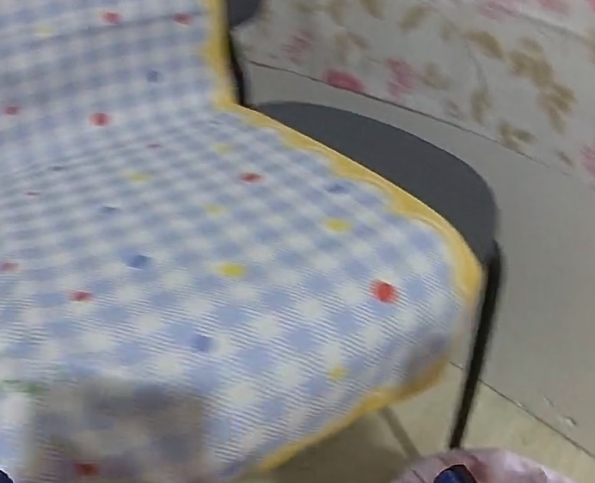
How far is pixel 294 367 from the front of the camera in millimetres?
296

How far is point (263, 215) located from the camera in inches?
15.68

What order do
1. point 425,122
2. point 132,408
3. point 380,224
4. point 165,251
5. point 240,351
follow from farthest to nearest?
point 425,122, point 380,224, point 165,251, point 240,351, point 132,408

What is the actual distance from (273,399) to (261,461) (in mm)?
48

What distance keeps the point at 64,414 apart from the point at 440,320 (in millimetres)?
253

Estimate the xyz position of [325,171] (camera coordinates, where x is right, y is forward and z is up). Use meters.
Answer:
(0.025, 0.455, 0.060)

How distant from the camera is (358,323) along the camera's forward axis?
32.1cm

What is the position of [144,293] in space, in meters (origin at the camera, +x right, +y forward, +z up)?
(-0.093, 0.313, -0.031)

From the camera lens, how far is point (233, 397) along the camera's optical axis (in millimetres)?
277

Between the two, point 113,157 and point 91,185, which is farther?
point 113,157

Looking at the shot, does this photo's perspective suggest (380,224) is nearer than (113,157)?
Yes

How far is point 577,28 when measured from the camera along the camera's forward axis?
1.769ft

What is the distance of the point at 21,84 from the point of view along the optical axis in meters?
0.467

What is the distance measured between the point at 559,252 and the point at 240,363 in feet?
1.854

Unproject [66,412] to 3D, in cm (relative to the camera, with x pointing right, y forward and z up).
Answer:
(-11.6, 24.0, -8.5)

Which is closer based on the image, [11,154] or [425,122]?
[11,154]

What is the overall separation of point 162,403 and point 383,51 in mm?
637

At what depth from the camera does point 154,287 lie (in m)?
0.318

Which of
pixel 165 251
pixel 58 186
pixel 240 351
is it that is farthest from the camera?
pixel 58 186

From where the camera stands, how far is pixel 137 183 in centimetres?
44.5

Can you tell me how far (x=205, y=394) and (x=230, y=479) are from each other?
62 mm

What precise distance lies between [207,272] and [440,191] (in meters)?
0.212

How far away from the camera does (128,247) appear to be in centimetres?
35.7
